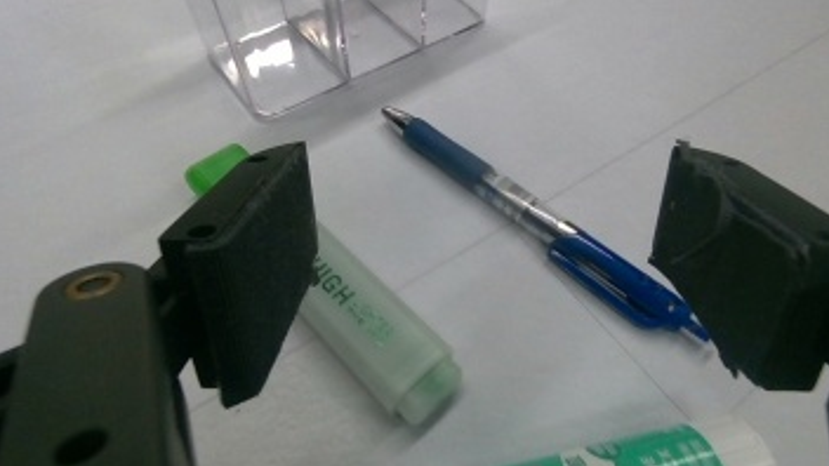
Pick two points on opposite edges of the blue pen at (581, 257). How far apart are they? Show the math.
Physical size ≈ 13.9 cm
Edges: (393, 126), (702, 342)
Size in pixels = √((702 − 393)² + (342 − 126)²) = 377 px
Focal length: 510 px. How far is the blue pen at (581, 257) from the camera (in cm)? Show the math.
Depth = focal length × physical size ÷ size in pixels = 510 × 13.9 ÷ 377 = 18.8 cm
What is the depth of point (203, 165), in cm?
18.0
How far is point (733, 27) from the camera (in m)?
0.270
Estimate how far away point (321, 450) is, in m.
0.142
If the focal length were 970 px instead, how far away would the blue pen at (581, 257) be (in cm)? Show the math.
Depth = focal length × physical size ÷ size in pixels = 970 × 13.9 ÷ 377 = 35.8 cm
